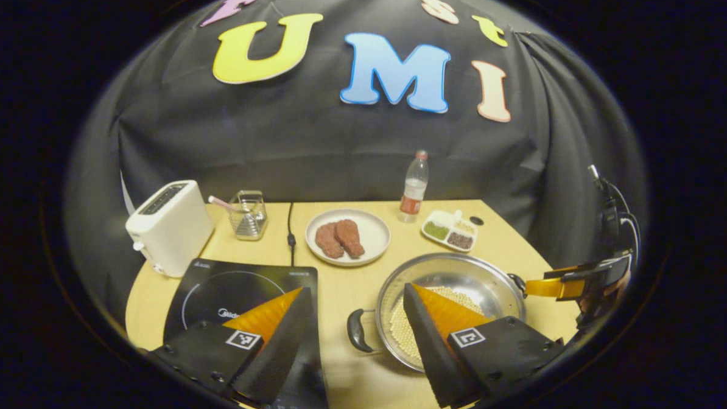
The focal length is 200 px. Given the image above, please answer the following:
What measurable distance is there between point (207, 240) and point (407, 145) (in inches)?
26.99

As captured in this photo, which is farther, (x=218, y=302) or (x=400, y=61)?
(x=400, y=61)

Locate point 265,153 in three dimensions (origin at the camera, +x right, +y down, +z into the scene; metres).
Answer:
(-0.297, -0.176, 0.519)

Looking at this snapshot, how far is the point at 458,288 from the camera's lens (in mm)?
326

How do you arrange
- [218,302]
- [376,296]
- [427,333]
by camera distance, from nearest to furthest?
[427,333] → [218,302] → [376,296]

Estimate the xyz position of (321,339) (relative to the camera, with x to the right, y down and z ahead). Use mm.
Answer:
(-67, 258, 245)

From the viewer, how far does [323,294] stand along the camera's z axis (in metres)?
0.337

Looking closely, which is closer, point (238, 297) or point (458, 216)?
point (238, 297)

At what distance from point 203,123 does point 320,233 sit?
533 mm

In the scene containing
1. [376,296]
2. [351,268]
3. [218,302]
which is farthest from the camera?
[351,268]

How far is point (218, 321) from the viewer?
7.46 inches

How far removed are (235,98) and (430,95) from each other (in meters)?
0.589

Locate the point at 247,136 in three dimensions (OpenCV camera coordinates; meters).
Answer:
(-0.341, -0.232, 0.470)

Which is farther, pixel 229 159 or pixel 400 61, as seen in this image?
pixel 229 159

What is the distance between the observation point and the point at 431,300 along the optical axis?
0.366 feet

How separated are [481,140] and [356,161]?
0.498m

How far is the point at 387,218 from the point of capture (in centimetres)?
59.1

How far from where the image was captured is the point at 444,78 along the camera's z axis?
0.467 meters

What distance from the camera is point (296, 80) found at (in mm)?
407

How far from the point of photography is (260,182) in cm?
56.8

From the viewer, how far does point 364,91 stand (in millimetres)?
468

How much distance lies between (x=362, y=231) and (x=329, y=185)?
0.224 meters

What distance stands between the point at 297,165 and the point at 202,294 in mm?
481
